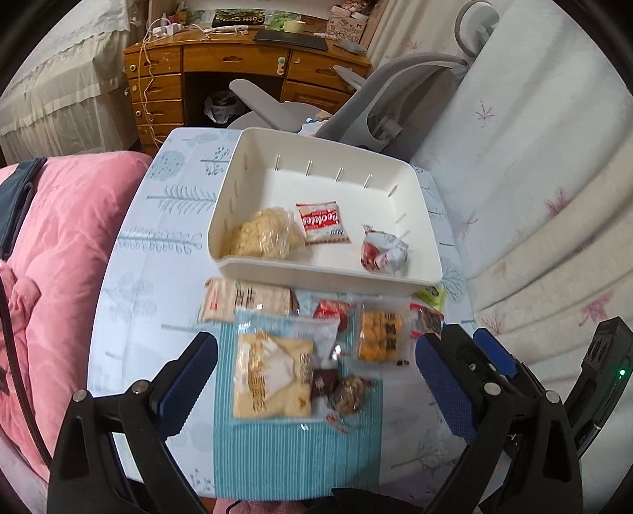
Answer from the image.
Operator: depth from camera for point (x=225, y=344)
No need to be exact.
Robot: 30 cm
Operator: the depth at point (x=300, y=244)? No need to be exact.
Robot: 36 cm
Operator: Using depth, how far is point (x=326, y=185) from point (x=225, y=344)? No need to be exact.
Robot: 33 cm
